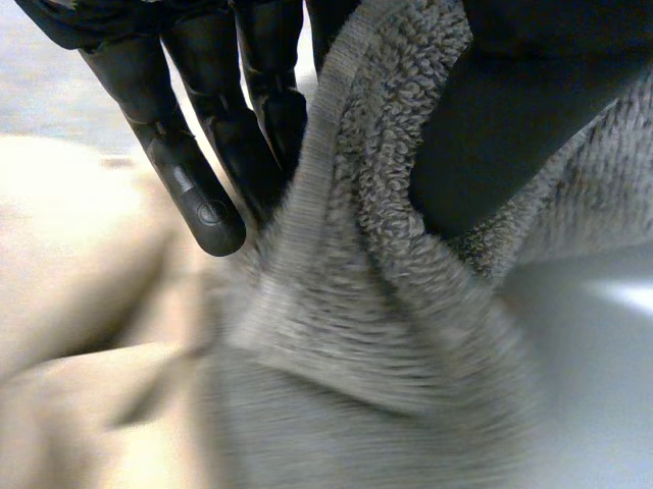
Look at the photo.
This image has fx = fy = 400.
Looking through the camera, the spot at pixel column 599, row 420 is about 14 cm away.
